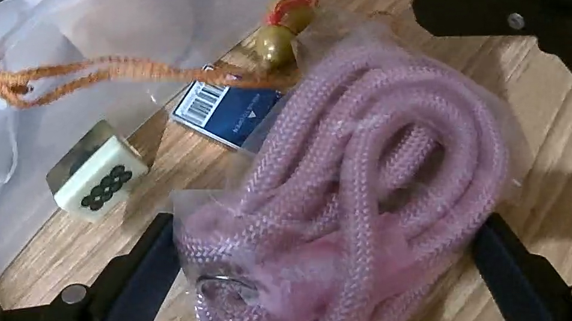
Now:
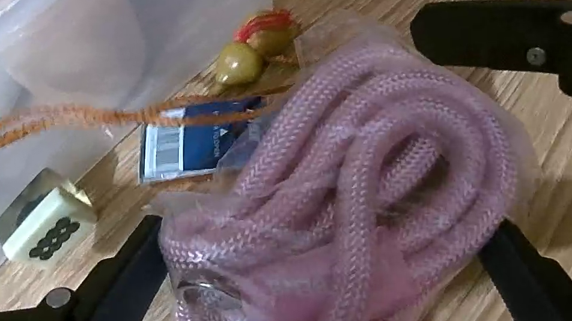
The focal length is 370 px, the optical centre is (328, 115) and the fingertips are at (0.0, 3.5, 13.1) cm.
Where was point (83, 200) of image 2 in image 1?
[135, 152]
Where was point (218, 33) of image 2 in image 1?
[257, 8]
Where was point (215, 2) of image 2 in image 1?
out of view
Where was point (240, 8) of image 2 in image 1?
out of view
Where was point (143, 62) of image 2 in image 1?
[192, 28]
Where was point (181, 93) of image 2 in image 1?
[225, 59]
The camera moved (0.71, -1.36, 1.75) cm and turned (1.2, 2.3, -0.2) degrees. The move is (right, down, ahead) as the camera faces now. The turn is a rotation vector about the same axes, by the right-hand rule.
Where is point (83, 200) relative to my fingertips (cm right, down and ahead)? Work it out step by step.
Match in image 1: (135, 152)
Lens distortion: too large to triangulate
Estimated depth ≈ 11.2 cm
Right of the camera ≈ -9.0 cm
Down from the camera ≈ 3.1 cm
Offset = (right, down, depth) - fingertips = (-9.0, 3.1, 11.2) - (0.0, 3.5, 13.1) = (-9.0, -0.4, -1.9) cm
If I closed now, would that point be between the fingertips? no
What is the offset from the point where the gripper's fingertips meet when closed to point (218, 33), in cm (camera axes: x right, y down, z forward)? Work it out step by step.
Match in image 1: (257, 8)
Lens distortion: too large to triangulate
Estimated depth ≈ 13.8 cm
Right of the camera ≈ -4.3 cm
Down from the camera ≈ -3.2 cm
Offset = (right, down, depth) - fingertips = (-4.3, -3.2, 13.8) - (0.0, 3.5, 13.1) = (-4.3, -6.7, 0.7) cm
If I closed now, would that point be between the fingertips? no
